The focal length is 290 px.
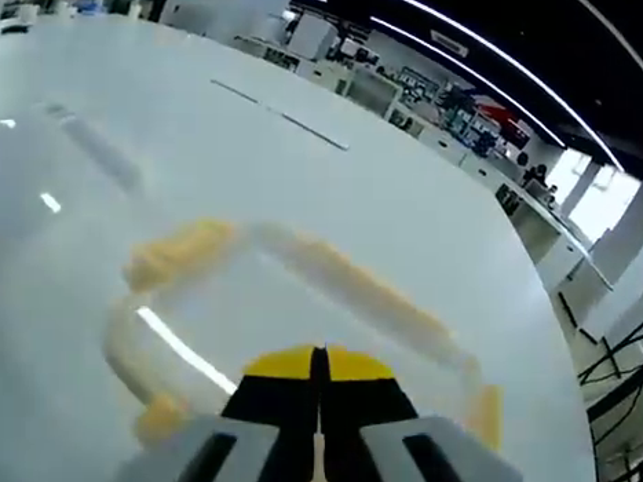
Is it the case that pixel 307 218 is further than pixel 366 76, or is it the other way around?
pixel 366 76

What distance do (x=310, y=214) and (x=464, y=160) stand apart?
225.0cm

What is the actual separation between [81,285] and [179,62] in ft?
1.94

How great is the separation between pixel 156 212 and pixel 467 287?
11.48 inches

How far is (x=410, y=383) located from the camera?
153 millimetres

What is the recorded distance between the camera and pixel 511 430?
14.5cm

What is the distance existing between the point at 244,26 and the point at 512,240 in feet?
10.89

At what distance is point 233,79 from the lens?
531 mm

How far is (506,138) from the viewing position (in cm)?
405.6

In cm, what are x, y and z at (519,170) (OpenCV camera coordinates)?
(291.2, -99.0, 343.9)

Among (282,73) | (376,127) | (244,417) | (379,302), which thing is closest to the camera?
(244,417)

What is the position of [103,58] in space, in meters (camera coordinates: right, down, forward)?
(-0.411, -0.335, 0.346)

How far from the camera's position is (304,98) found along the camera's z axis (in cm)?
64.1

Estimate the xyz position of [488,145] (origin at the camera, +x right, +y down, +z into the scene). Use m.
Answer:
(1.809, -1.007, 2.642)

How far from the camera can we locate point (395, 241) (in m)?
0.28

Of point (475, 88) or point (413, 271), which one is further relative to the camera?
point (475, 88)

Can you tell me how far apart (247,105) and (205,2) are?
311.2 cm

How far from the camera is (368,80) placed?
2061 millimetres

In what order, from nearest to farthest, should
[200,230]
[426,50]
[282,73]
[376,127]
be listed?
[200,230], [376,127], [282,73], [426,50]

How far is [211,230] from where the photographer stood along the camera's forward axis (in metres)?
0.18

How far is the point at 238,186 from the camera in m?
0.23

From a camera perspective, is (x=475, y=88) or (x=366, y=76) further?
(x=475, y=88)
